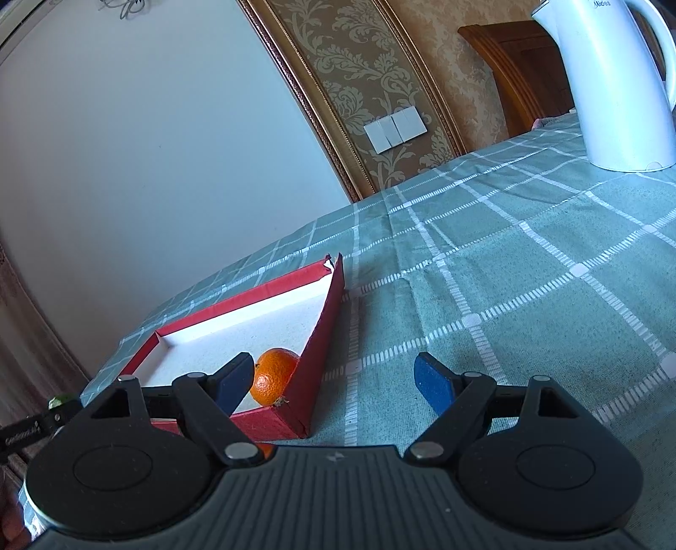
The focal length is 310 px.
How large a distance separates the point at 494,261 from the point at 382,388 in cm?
14.2

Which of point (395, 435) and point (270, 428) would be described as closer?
point (395, 435)

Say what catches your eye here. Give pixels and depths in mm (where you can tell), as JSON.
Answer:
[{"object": "white electric kettle", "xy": [609, 81]}, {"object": "checked green tablecloth", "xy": [507, 262], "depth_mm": 228}]

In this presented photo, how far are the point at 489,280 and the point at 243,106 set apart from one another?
2.732ft

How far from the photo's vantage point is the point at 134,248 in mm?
871

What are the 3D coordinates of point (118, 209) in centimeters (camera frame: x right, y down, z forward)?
(-69.3, -23.1, 82.5)

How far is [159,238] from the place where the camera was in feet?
2.870

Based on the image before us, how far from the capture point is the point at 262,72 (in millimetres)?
741

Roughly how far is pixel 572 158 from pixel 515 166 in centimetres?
9.5

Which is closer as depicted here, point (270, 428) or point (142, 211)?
point (270, 428)

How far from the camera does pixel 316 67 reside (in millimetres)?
722

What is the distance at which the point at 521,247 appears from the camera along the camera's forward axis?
0.769ft

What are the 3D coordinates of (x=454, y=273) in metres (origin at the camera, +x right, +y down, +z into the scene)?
(0.102, -0.007, 0.256)

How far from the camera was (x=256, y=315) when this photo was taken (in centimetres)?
36.7

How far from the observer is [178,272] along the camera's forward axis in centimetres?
91.8

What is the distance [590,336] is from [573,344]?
0.037ft

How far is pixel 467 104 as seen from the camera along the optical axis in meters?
0.865

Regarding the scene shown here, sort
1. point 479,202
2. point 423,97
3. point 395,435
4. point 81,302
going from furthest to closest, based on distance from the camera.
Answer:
point 81,302 → point 423,97 → point 479,202 → point 395,435
